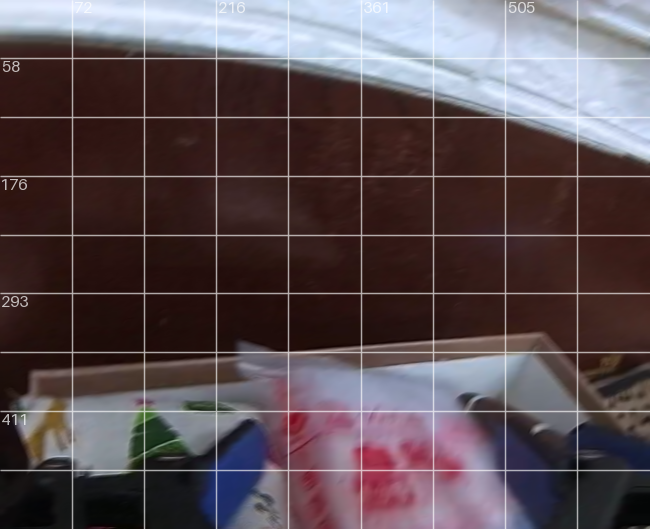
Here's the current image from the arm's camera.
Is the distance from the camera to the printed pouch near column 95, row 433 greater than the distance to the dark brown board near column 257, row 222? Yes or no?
no
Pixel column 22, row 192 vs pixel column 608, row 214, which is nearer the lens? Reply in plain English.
From the camera's viewpoint, the closer of pixel column 22, row 192 and pixel column 608, row 214 is pixel column 22, row 192.
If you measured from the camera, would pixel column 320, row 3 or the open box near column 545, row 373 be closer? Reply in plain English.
Between pixel column 320, row 3 and the open box near column 545, row 373, the lens is nearest to pixel column 320, row 3.
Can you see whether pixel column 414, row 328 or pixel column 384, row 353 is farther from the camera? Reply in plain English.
Of the two, pixel column 414, row 328 and pixel column 384, row 353, the farther is pixel column 414, row 328.
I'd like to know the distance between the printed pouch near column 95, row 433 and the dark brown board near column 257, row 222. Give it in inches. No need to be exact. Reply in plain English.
The Euclidean distance from the printed pouch near column 95, row 433 to the dark brown board near column 257, row 222 measures 5 in.
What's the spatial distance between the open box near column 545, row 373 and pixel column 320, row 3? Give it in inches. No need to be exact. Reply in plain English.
Straight-line distance, the open box near column 545, row 373 to pixel column 320, row 3: 10 in.
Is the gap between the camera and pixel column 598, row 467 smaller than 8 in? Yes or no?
yes
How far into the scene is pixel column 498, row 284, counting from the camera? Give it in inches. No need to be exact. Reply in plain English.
Relative to the camera, pixel column 498, row 284 sits at a depth of 14 in.
